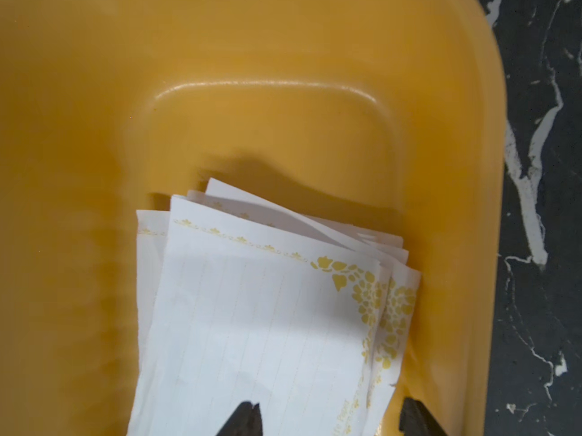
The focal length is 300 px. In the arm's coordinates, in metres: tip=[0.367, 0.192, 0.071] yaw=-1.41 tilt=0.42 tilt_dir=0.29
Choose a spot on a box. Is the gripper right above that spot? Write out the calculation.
Box: pixel (31, 205)
Going straight down, the gripper lands at: (338, 373)
Gap right in the picture ≈ -0.109 m
Gap up in the picture ≈ 0.062 m
Picture right, in the arm's axes = (cos(yaw), sin(yaw)) = (cos(-1.41), sin(-1.41)) = (0.160, -0.987)
Picture up, in the arm's axes = (-sin(yaw), cos(yaw)) = (0.987, 0.160)
Move = gap right × picture right + gap up × picture up = -0.109 × (0.160, -0.987) + 0.062 × (0.987, 0.160) = (0.044, 0.118) m
New position = tip + move = (0.367, 0.192) + (0.044, 0.118) = (0.411, 0.310) m
Length of the move = √(0.044² + 0.118²) = 0.126 m
Lined up (within 0.02 m)? 0.126 ≥ 0.02, so no
